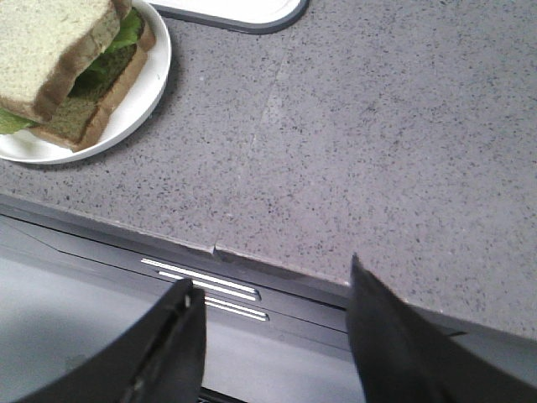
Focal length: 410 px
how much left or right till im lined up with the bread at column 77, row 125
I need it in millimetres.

left by 147 mm

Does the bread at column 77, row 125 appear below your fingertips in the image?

no

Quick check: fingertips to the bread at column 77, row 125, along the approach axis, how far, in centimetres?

21.4 cm

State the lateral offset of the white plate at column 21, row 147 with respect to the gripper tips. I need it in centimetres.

left by 19.8 cm

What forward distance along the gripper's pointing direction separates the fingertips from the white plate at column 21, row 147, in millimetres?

222 mm

